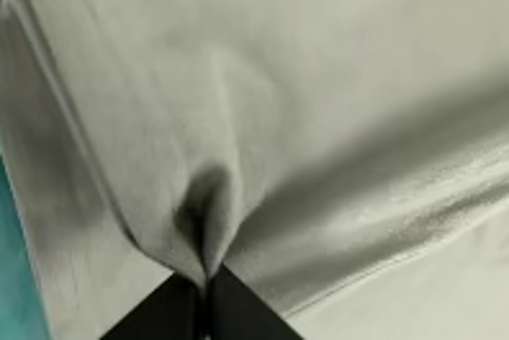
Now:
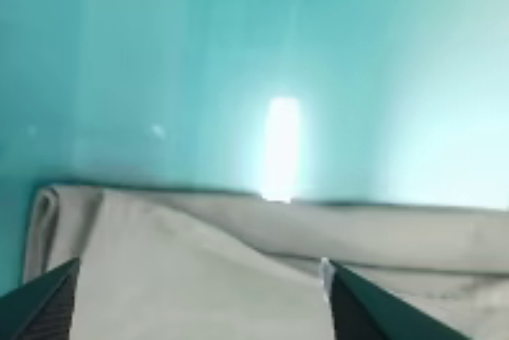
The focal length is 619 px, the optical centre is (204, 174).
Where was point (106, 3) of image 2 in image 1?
out of view
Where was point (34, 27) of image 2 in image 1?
out of view
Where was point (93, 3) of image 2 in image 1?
out of view
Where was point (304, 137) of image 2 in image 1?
out of view
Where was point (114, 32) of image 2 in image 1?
out of view
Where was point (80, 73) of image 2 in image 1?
out of view
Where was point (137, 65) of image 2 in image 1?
out of view
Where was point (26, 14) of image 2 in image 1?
out of view
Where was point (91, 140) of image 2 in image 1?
out of view
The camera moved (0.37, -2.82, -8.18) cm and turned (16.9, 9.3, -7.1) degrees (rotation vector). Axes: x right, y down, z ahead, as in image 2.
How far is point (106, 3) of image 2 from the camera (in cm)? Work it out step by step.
Match in image 1: out of view, so can't triangulate
Estimated depth ≈ 28.1 cm
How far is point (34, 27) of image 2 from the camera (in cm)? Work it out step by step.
Match in image 1: out of view, so can't triangulate
Estimated depth ≈ 26.4 cm
